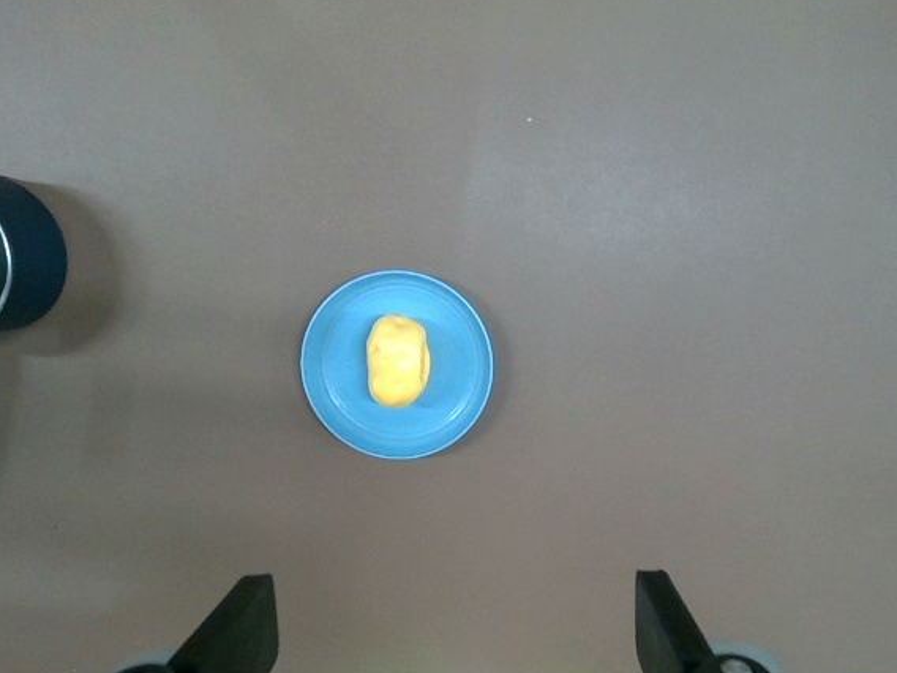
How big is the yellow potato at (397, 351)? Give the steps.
True span ≈ 9.0 cm
Edges: (397, 316), (397, 406)
Span in pixels = 406 - 316 = 90 px
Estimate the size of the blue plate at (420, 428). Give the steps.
True span ≈ 19.8 cm
Edges: (302, 364), (491, 364)
Span in pixels = 491 - 302 = 189 px
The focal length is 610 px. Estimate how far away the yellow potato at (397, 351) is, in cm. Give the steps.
Depth = focal length * true span / span in pixels = 610 * 9.0 / 90 = 61.0 cm
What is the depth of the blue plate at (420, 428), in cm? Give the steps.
Depth = focal length * true span / span in pixels = 610 * 19.8 / 189 = 63.9 cm
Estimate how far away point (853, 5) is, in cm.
60.0
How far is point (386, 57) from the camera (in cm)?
60.6
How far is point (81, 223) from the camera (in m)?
0.633
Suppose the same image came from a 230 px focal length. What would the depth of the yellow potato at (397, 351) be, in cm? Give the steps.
Depth = focal length * true span / span in pixels = 230 * 9.0 / 90 = 23.0 cm
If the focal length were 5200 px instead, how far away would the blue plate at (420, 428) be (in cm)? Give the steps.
Depth = focal length * true span / span in pixels = 5200 * 19.8 / 189 = 544.8 cm
